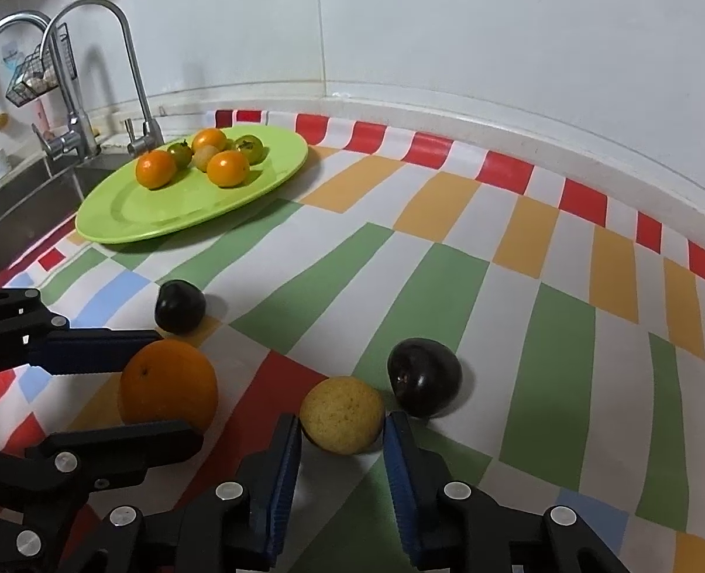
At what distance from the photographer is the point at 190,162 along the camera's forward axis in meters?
0.336

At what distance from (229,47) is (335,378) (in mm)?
448

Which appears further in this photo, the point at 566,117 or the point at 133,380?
the point at 566,117

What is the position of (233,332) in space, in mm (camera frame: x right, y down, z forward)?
(-59, 22, 169)

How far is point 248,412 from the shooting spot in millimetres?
136

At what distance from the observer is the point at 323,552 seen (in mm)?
95

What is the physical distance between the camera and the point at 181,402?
0.107 metres

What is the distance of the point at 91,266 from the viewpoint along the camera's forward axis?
0.221 metres

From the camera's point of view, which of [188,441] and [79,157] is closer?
[188,441]

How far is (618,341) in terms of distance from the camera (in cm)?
15.7

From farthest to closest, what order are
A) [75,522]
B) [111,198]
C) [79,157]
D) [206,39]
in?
[79,157] > [206,39] > [111,198] > [75,522]

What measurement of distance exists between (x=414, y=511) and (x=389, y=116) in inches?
13.43

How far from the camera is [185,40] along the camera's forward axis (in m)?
0.384

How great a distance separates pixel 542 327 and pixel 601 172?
7.51 inches

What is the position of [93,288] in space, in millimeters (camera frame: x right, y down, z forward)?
(-177, -4, 201)

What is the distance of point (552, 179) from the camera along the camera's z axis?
0.272 m

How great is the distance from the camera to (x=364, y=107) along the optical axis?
33.6cm

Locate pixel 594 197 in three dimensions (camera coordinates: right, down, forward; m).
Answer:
(0.209, -0.083, 0.256)

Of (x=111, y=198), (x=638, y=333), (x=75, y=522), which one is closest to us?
(x=75, y=522)

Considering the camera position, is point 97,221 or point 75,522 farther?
point 97,221

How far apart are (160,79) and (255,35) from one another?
0.226 m

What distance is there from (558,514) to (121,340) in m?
0.155

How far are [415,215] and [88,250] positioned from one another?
0.861 ft
